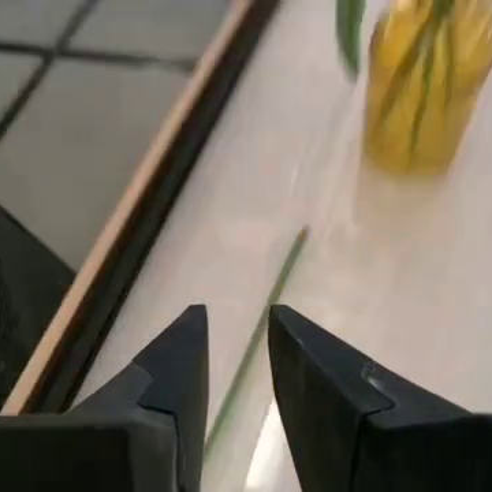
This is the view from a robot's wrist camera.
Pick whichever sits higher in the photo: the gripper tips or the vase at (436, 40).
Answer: The vase at (436, 40) is higher in the photo.
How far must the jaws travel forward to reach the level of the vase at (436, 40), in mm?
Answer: I'd say 154 mm.
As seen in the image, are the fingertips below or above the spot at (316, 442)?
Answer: The fingertips appear above the spot at (316, 442) in the image.
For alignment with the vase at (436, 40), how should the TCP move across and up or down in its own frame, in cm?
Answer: The gripper should go 11.3 cm to the right and 8.0 cm up.
